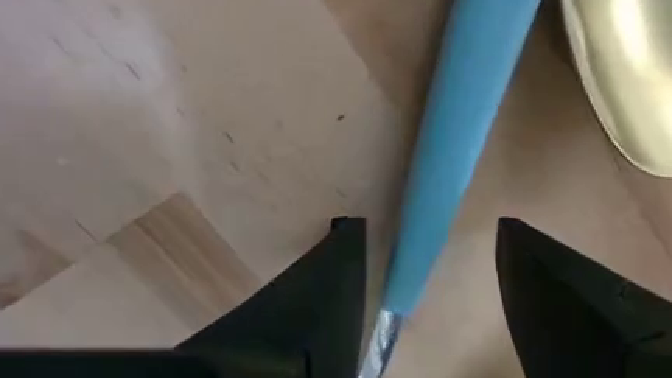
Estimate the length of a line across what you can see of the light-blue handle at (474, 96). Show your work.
Real size: about 1.4 cm
Endpoints: (432, 80), (498, 106)
Apparent size = sqrt((498 - 432)^2 + (106 - 80)^2) = 71 px
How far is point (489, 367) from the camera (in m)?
0.13
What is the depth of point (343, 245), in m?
0.09
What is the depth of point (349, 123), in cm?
10.3
